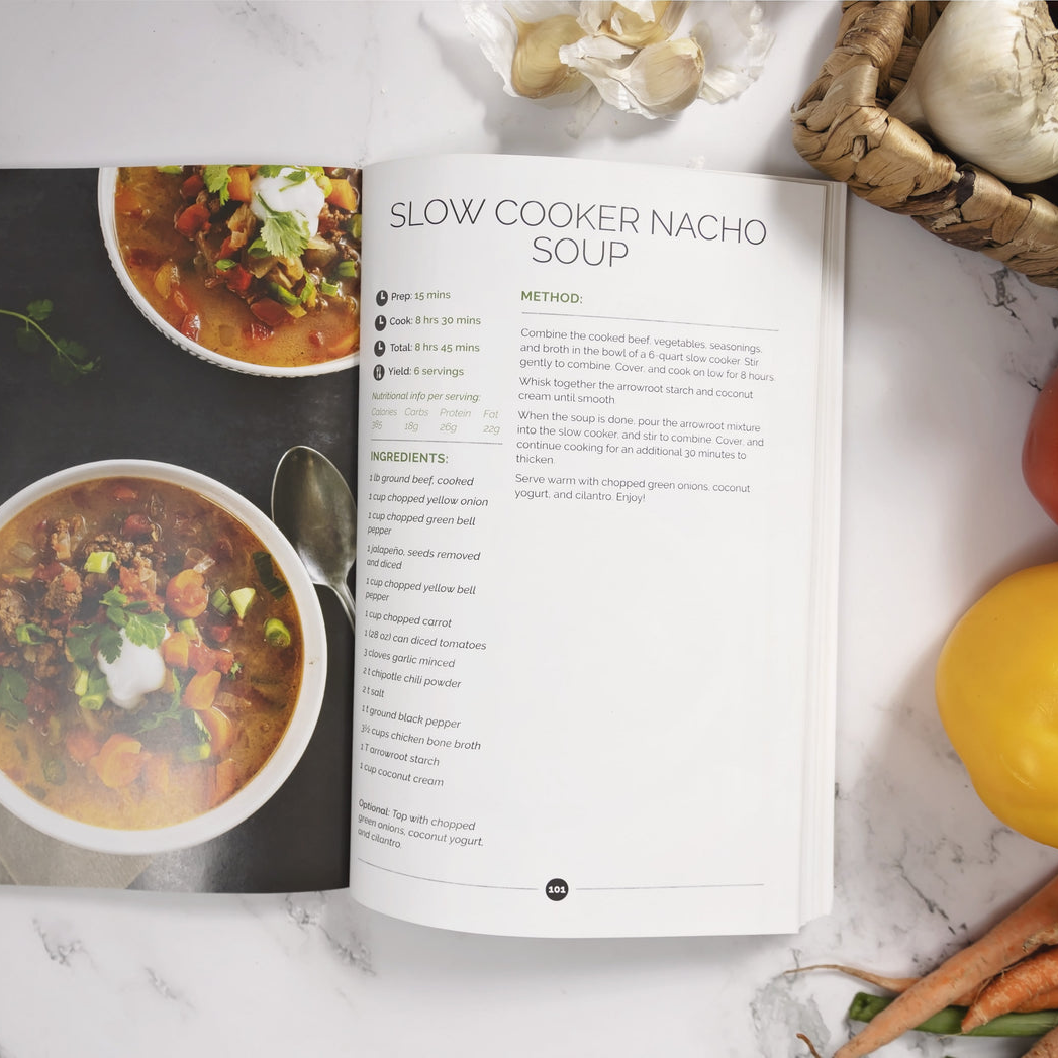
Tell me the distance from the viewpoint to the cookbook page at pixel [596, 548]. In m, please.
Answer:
0.306 metres
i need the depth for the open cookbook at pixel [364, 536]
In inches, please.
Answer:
12.4 inches
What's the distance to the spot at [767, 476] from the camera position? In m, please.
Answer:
0.312 metres
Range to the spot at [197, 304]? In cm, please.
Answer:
31.6 centimetres
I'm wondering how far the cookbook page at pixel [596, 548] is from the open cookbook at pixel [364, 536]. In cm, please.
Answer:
7.0 centimetres
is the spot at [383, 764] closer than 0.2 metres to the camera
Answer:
No
